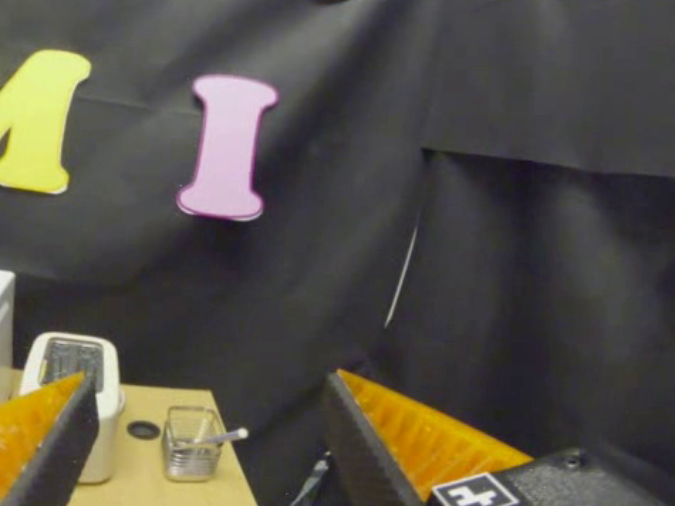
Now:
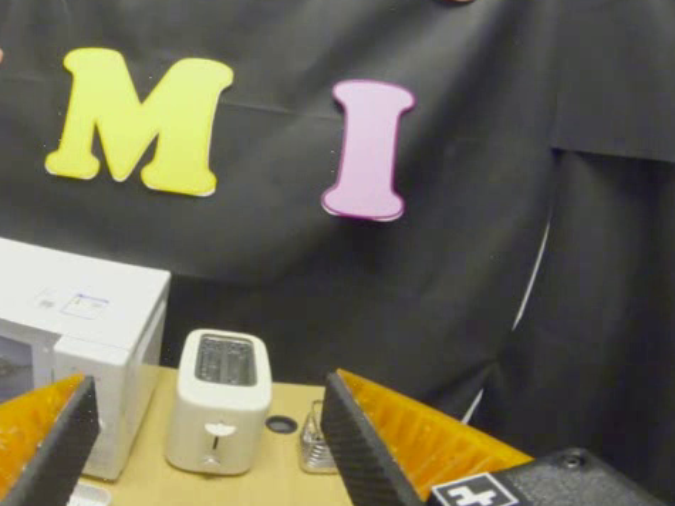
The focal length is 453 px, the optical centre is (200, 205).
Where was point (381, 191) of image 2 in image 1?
[240, 189]
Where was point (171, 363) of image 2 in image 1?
[19, 368]
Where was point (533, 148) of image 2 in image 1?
[403, 148]
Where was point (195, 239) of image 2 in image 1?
[46, 238]
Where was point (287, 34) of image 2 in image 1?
[151, 27]
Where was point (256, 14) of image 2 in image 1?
[121, 6]
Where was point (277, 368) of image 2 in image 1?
[128, 373]
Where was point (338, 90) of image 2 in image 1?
[199, 85]
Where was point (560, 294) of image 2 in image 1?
[434, 294]
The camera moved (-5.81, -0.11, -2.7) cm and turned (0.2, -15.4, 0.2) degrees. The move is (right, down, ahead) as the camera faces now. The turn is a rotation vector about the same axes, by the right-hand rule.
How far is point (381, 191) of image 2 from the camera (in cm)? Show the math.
Match in image 1: (240, 189)
Lens distortion: too large to triangulate
Estimated depth ≈ 86.8 cm
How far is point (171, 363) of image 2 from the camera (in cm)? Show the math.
Match in image 1: (19, 368)
Lens distortion: too large to triangulate
Estimated depth ≈ 91.7 cm
